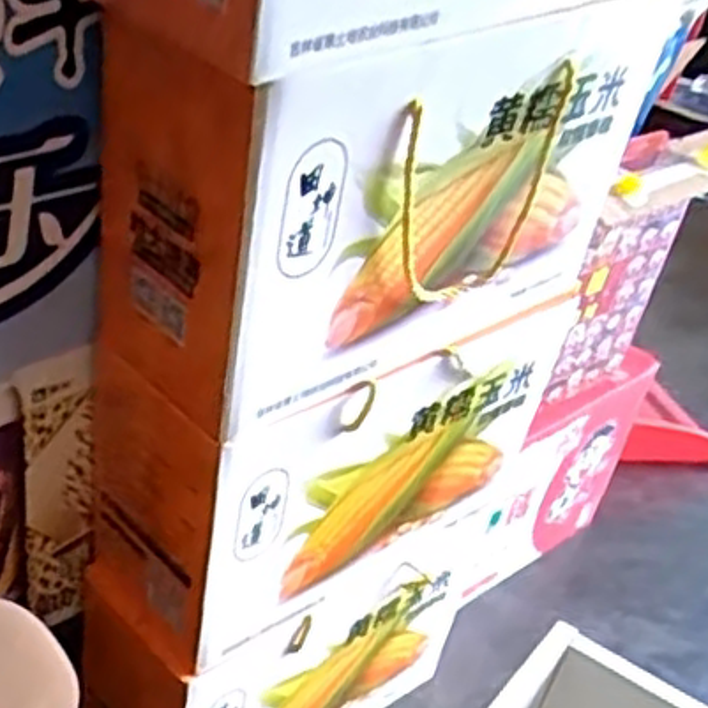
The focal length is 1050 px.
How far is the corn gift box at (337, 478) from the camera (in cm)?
80.3
